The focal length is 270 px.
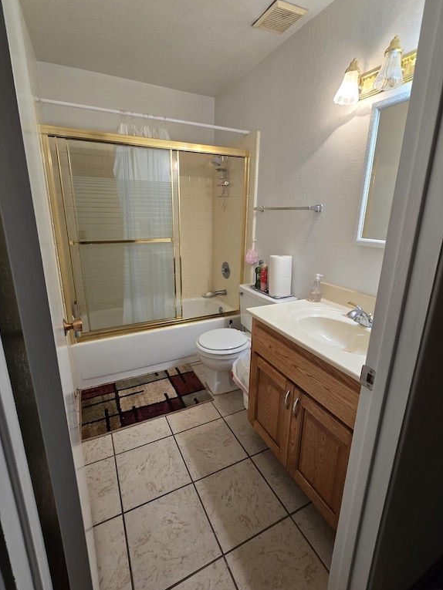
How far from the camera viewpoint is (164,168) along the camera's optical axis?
229 cm

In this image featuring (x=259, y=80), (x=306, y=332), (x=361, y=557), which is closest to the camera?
(x=361, y=557)

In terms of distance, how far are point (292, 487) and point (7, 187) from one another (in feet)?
5.58

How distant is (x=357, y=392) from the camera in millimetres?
929

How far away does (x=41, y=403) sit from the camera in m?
0.45

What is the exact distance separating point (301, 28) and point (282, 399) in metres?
2.22

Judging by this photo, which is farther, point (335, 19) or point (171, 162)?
point (171, 162)

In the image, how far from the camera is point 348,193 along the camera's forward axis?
1.47m

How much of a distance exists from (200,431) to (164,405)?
1.20 feet

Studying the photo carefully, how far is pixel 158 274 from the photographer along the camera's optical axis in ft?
8.31

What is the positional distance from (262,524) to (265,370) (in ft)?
2.19

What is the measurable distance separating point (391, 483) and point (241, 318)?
5.42 ft

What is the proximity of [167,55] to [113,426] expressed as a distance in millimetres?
2725

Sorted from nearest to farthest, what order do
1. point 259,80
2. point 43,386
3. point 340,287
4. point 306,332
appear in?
point 43,386
point 306,332
point 340,287
point 259,80

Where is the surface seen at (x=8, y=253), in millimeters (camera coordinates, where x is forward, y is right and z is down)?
(369, -296, -59)

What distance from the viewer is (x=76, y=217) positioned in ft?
7.12

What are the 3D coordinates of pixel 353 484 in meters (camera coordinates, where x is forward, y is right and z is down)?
(0.81, 0.38, 0.55)

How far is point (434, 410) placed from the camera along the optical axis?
710 mm

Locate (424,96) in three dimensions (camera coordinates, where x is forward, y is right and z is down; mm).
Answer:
(513, 403, -396)

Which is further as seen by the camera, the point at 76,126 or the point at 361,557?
the point at 76,126

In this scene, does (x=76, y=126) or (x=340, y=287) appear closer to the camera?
(x=340, y=287)

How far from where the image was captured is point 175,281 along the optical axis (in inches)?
102

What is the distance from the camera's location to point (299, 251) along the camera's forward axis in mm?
1872
